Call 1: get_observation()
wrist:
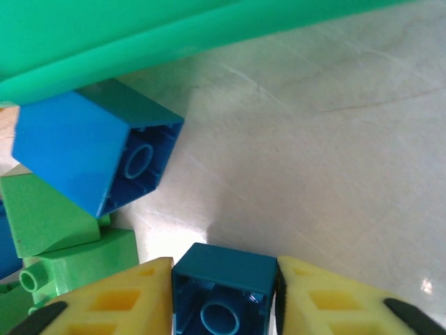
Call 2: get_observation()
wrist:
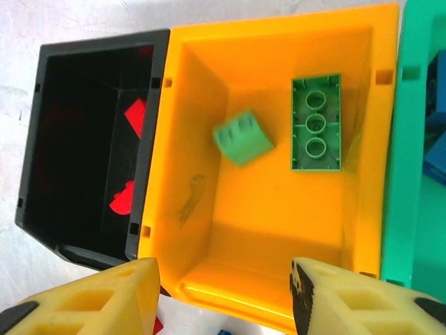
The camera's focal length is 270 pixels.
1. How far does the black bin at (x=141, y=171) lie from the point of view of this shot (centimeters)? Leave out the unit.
16.6
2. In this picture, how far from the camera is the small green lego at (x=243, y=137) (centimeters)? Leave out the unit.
19.1
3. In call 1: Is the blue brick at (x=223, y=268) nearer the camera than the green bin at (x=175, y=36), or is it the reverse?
green bin
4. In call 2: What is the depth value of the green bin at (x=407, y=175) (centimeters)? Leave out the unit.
11.2
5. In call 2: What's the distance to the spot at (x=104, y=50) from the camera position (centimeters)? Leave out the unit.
18.9
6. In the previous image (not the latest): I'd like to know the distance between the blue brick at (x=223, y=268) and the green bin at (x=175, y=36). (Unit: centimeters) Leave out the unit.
6.8
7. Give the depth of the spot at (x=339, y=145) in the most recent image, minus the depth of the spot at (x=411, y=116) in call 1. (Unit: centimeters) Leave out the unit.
9.8
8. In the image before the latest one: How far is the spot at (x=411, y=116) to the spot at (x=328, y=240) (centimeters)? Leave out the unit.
4.4
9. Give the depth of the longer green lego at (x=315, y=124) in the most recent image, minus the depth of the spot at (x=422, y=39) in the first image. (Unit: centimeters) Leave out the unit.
11.3
